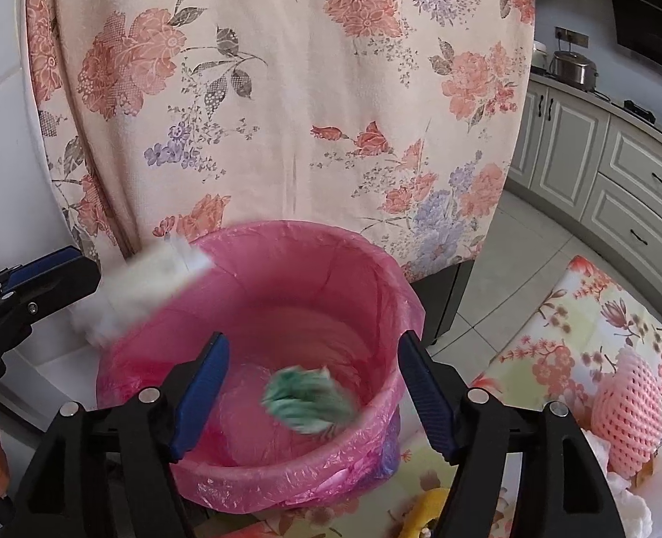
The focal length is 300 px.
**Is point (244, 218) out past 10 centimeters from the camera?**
yes

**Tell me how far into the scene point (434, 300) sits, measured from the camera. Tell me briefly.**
Along the camera's viewing axis, point (434, 300) is 70.2 centimeters out.

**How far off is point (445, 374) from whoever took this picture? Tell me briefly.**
Point (445, 374) appears at a camera distance of 8.5 centimeters.

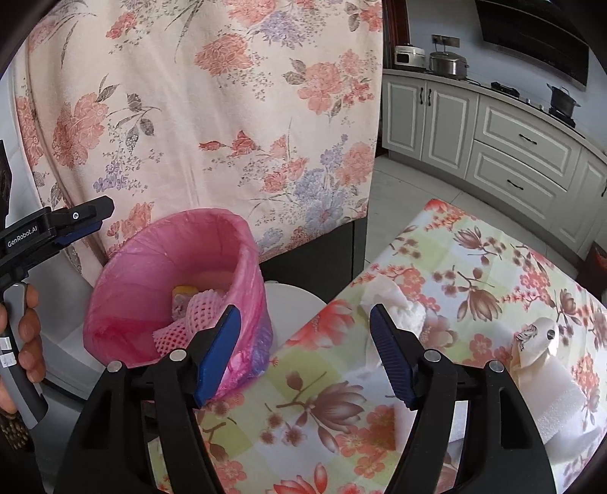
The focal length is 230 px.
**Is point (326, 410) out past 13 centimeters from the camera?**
yes

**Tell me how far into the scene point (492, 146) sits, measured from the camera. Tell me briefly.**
Along the camera's viewing axis, point (492, 146) is 99.3 centimeters out.

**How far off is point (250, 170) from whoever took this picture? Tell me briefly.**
Point (250, 170) appears at a camera distance of 37.2 centimeters.

